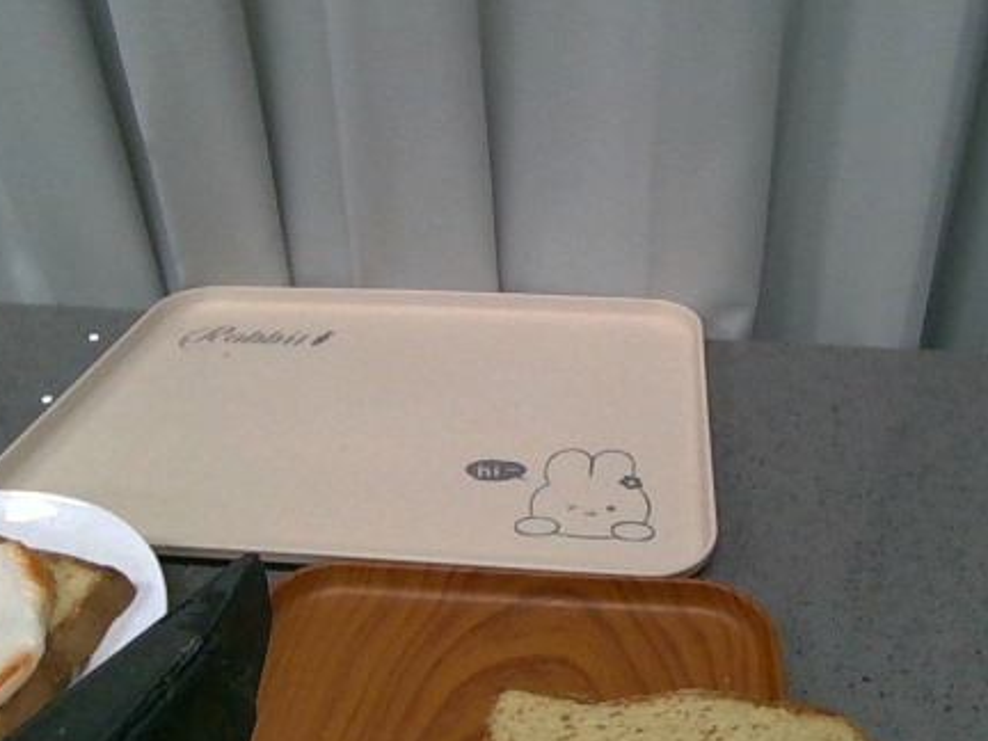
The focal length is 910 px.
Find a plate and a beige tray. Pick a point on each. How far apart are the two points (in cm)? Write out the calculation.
Plate: at (56, 522), depth ≈ 41.3 cm
Beige tray: at (284, 424), depth ≈ 53.5 cm
Offset in the image plane ≈ 7.9 cm
Depth offset = 53.5 − 41.3 = 12.2 cm
Distance = √(offset in the image plane² + depth offset²) = √(7.9² + 12.2²) = 14.5 cm
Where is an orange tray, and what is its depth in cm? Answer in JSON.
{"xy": [392, 657], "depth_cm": 38.3}
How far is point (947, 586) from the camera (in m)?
0.419
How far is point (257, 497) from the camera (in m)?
0.478
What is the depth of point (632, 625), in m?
0.397
